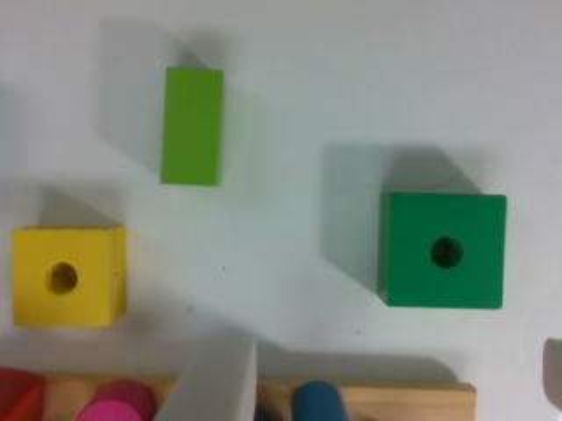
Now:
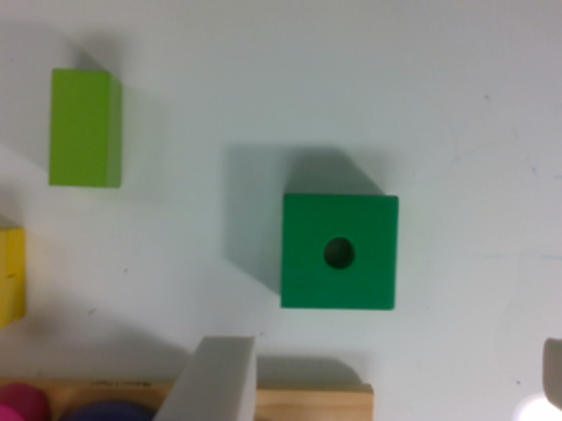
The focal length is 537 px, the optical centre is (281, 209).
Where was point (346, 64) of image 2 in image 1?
[446, 62]
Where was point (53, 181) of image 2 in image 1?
[164, 180]
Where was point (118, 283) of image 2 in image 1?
[217, 280]
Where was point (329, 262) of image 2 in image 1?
[435, 261]
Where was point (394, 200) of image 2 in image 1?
[502, 199]
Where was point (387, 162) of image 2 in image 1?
[486, 161]
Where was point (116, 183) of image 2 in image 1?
[218, 181]
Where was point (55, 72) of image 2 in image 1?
[169, 71]
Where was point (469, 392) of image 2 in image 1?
out of view
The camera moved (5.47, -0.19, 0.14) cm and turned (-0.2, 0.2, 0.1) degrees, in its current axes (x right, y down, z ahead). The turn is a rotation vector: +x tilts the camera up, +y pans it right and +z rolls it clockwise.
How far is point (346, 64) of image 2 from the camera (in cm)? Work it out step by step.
Same point in image 1: (446, 62)
Lens distortion: small
Corrected for the turn = (446, 62) rotated by (0.2, -0.2, -0.1) degrees = (444, 60)
Shift in x = 444 − 346 = 98 px
Pixels from centre = 444 − 281 = 163 px
Depth = (focal length × move right − pixels from centre × move ahead) ÷ shift = (537 × 5.47 − 163 × 0.14) ÷ 98 = (2937.39 − 22.82) ÷ 98 = 2914.57 ÷ 98 = 29.7 cm
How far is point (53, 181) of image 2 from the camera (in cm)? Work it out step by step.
Same point in image 1: (164, 180)
Lens distortion: small
Corrected for the turn = (164, 180) rotated by (0.2, -0.2, -0.1) degrees = (162, 178)
Shift in x = 162 − 53 = 109 px
Pixels from centre = 162 − 281 = -119 px
Depth = (focal length × move right − pixels from centre × move ahead) ÷ shift = (537 × 5.47 − (-119) × 0.14) ÷ 109 = (2937.39 − (-16.66)) ÷ 109 = 2954.05 ÷ 109 = 27.1 cm
